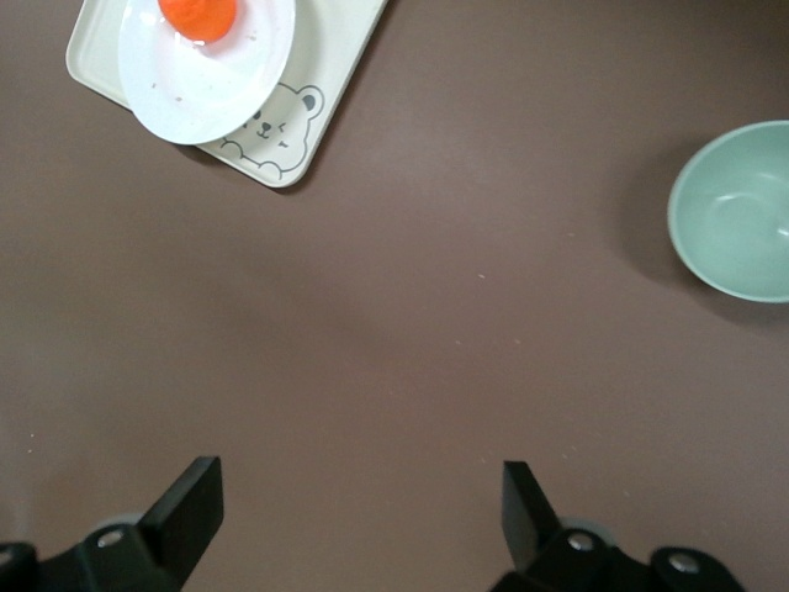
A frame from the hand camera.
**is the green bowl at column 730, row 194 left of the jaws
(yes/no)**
No.

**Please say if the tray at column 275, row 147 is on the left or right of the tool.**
Left.

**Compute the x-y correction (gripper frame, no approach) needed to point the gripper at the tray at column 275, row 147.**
11.4 centimeters left / 17.7 centimeters up.

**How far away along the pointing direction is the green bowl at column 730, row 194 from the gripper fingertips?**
Approximately 21.1 centimeters.

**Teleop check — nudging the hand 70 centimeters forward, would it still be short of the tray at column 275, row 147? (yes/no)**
No.

